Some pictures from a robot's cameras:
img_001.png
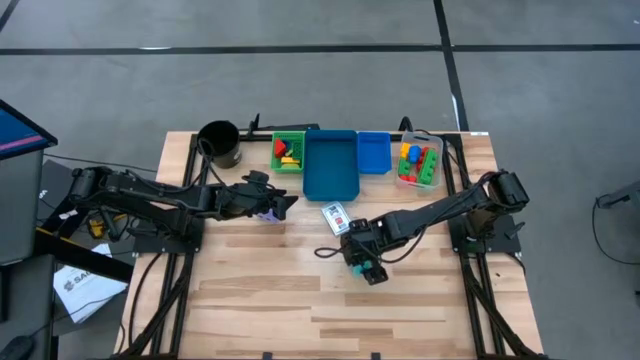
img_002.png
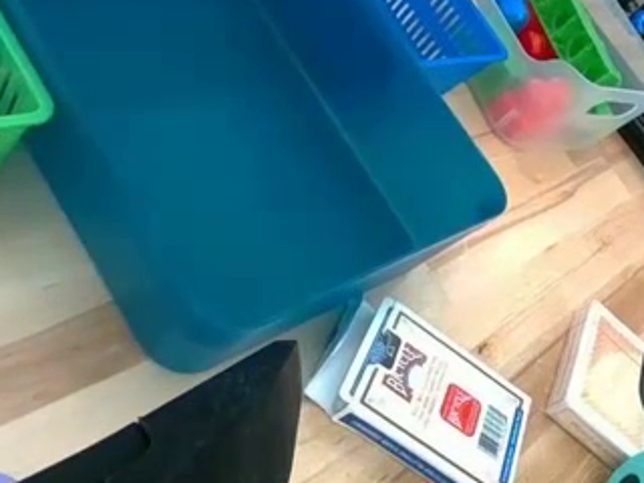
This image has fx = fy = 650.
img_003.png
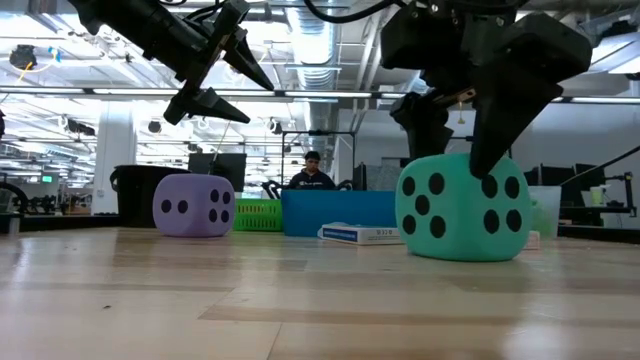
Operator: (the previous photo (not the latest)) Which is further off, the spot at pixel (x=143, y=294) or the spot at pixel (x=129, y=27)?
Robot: the spot at pixel (x=129, y=27)
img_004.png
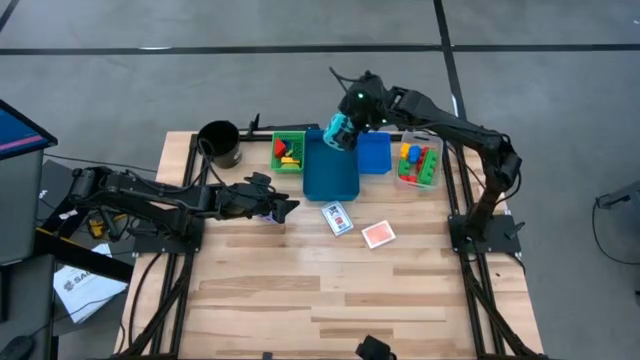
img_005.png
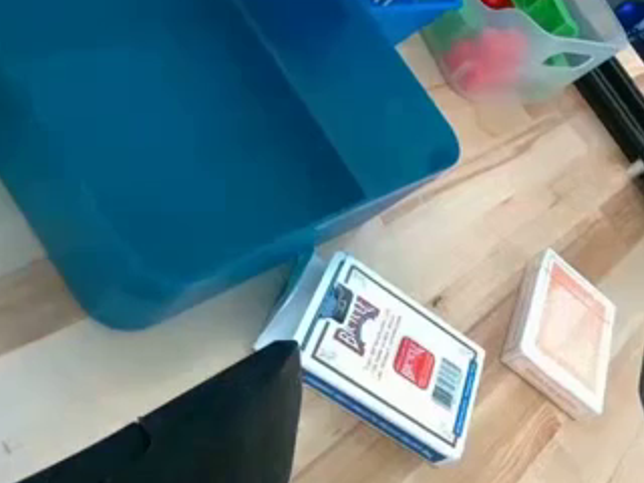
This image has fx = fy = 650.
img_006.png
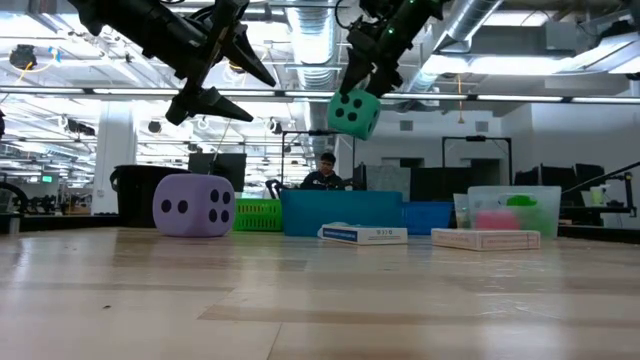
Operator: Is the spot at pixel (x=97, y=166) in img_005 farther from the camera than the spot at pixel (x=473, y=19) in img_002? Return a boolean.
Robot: false
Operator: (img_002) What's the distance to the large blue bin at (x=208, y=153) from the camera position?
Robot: 343 millimetres
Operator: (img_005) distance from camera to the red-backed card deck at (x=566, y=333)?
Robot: 378 millimetres
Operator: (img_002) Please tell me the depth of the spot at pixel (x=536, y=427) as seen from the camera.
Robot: 347 millimetres
